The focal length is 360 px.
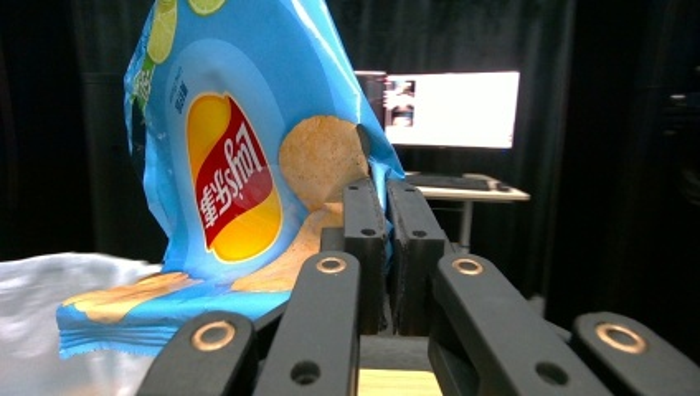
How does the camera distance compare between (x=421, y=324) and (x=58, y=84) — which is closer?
(x=421, y=324)

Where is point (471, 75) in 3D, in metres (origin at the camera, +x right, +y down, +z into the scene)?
(0.572, -0.576, 1.679)

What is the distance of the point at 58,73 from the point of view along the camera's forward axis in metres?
1.361

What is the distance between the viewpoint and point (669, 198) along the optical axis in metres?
1.015

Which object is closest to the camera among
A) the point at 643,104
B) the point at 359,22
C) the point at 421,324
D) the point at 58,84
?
the point at 421,324

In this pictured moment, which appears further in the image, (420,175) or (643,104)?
(420,175)

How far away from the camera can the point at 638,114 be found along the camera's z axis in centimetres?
100.0

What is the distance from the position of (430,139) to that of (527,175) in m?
0.645

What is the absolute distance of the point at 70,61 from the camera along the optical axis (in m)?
1.352

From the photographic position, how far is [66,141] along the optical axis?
4.642 ft

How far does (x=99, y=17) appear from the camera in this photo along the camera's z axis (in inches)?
83.51

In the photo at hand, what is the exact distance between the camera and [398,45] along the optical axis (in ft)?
6.282

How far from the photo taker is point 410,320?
0.277ft

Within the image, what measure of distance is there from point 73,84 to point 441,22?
1.692 meters

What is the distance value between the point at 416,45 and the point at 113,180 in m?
1.591

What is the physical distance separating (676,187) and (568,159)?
0.282m

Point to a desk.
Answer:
[481,192]

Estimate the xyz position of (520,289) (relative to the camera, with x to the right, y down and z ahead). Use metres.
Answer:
(1.030, 0.553, 2.148)

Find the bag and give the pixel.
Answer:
(248, 165)
